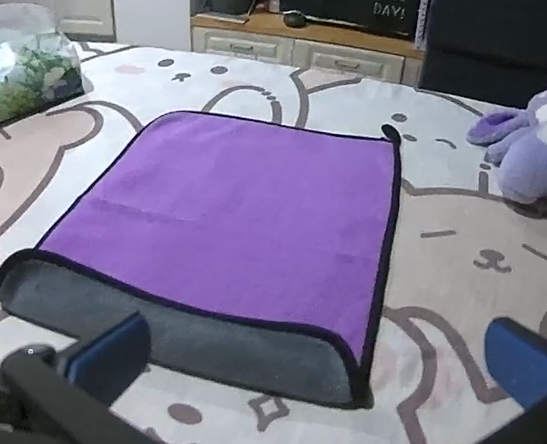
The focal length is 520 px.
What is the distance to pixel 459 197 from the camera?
0.512 m

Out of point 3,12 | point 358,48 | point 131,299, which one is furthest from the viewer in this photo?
point 358,48

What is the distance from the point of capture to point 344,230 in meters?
0.466

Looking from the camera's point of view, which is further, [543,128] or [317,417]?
[543,128]

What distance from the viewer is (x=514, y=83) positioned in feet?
4.003

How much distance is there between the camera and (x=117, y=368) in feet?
0.389

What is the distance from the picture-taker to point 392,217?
482 mm

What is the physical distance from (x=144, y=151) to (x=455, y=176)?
34.0 cm

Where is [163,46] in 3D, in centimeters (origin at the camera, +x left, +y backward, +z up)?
(55.3, -241.3, 85.4)

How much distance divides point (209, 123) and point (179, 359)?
322mm

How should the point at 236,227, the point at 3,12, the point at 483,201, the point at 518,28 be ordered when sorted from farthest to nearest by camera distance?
the point at 518,28 → the point at 3,12 → the point at 483,201 → the point at 236,227

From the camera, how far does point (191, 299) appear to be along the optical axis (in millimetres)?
401

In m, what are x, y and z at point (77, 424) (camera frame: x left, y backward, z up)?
(0.029, -0.068, -0.030)

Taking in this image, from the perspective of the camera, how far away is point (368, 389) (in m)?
0.347

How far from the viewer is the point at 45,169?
20.86 inches

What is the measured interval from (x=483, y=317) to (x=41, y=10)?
627 millimetres

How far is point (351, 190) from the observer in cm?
51.0

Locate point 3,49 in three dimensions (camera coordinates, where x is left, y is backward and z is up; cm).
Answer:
(35.0, -57.4, 21.4)

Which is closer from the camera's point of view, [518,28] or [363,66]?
[518,28]

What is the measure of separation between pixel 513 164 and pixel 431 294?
7.04 inches

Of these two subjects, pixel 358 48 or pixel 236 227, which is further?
pixel 358 48

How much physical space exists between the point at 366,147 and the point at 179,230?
0.773 ft

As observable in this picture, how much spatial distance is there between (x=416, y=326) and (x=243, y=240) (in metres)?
0.164
